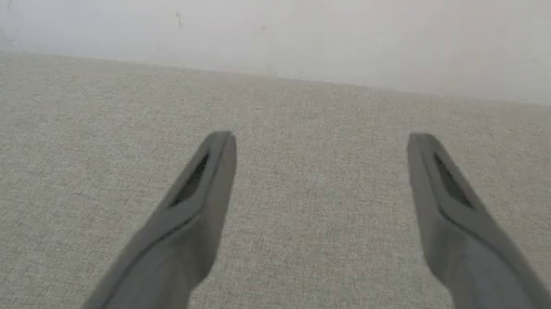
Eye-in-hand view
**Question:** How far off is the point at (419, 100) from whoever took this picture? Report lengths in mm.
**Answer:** 427

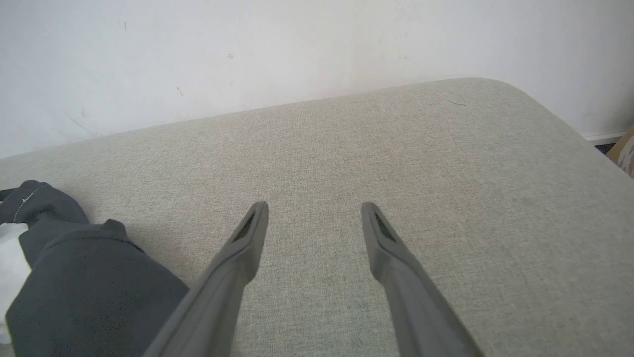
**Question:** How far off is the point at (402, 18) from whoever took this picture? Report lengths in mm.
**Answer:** 400

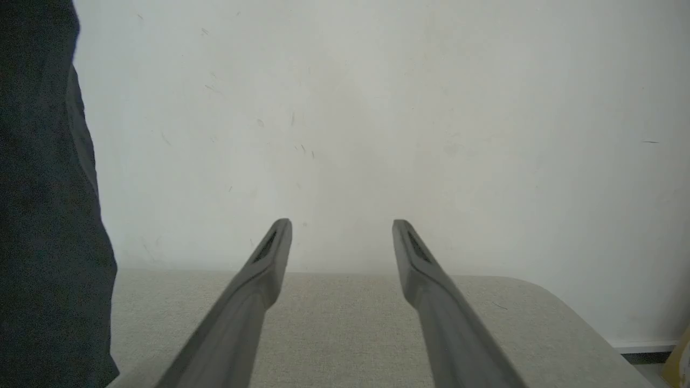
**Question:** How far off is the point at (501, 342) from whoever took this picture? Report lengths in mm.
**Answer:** 315

